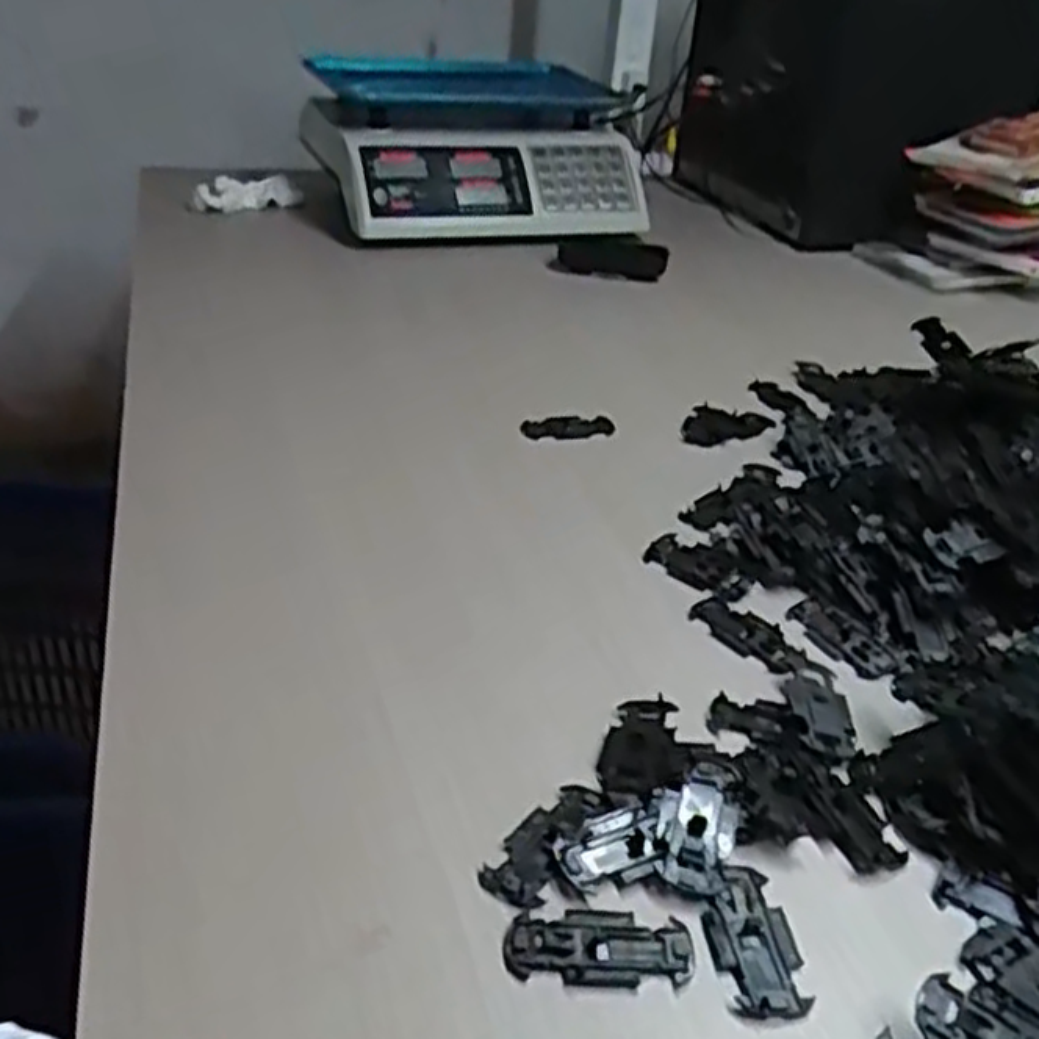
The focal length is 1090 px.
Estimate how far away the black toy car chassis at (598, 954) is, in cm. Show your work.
Edges: (502, 946), (694, 954)
Real size ≈ 6.9 cm
Size in the image = √((694 - 502)² + (954 - 946)²) = 192 px
Depth = focal length · real size / size in the image = 1090 · 6.9 / 192 = 39.2 cm
